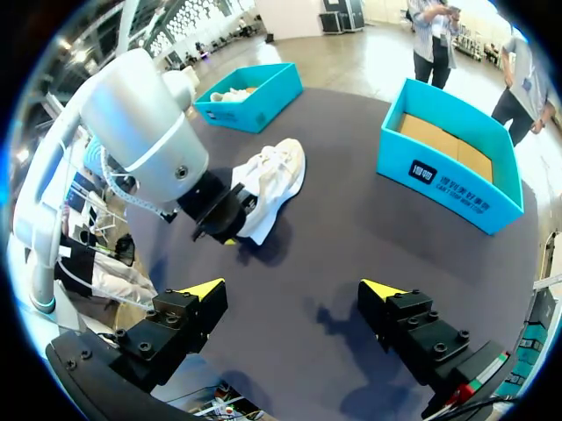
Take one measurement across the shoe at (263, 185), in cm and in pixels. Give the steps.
Real span ≈ 13.5 cm
Endpoints: (236, 166), (285, 201)
Span in the image = √((285 - 236)² + (201 - 166)²) = 60 px
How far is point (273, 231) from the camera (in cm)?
42.6
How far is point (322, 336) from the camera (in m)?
0.305
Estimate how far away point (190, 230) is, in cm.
50.4
